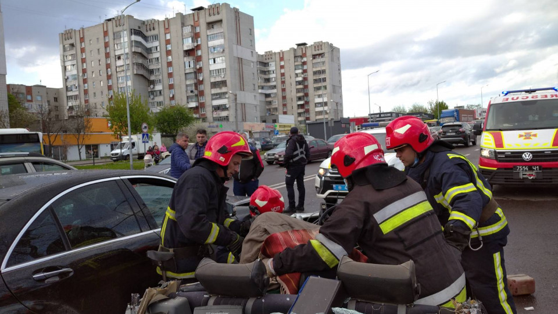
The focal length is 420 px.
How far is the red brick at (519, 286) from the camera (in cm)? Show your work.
Edge pixels: (507, 285), (535, 285)
True span ≈ 27.8 cm
Apparent span = 535 - 507 = 28 px
Depth = focal length × true span / apparent span = 420 × 27.8 / 28 = 417.0 cm
